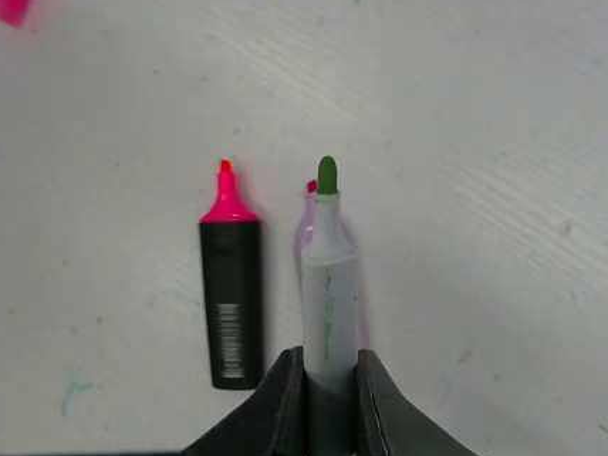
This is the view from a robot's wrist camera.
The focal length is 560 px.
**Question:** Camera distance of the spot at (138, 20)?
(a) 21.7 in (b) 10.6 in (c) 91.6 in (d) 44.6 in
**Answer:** (b) 10.6 in

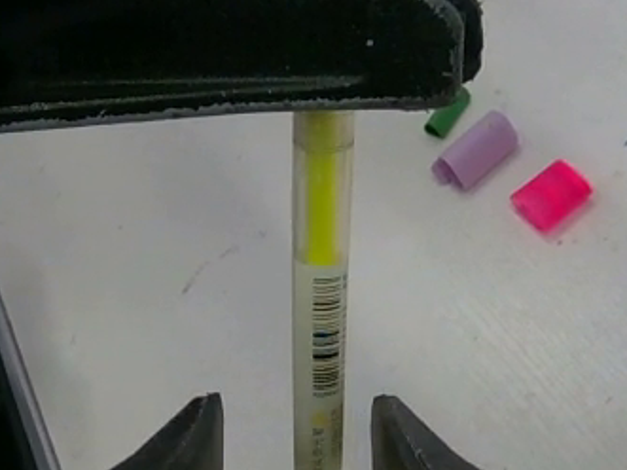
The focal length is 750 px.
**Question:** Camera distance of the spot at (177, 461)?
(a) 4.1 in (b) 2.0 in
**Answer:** (a) 4.1 in

